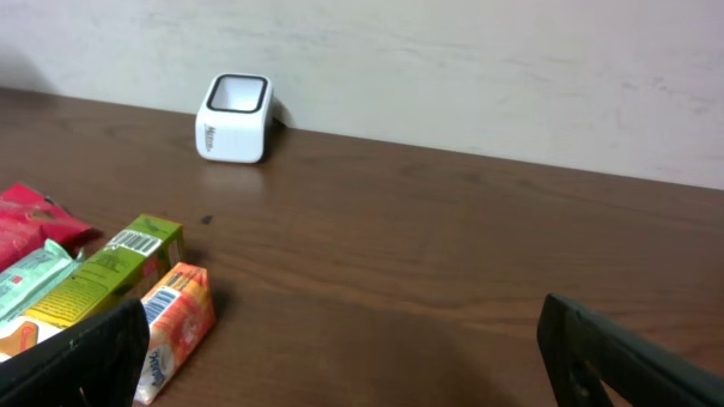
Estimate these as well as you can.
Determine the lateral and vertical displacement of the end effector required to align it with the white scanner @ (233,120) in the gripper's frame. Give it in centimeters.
The gripper should go 13.2cm left and 5.1cm down.

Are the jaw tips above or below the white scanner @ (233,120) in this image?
In the image, the jaw tips are below the white scanner @ (233,120).

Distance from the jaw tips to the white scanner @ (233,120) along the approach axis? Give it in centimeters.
It's 40.4cm.

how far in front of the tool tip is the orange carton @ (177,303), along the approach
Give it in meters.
0.116m along the approach axis.

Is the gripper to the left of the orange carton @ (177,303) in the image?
No.

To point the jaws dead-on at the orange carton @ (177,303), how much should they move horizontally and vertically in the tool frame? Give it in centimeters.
You'd move 10.0cm left and 9.2cm down.

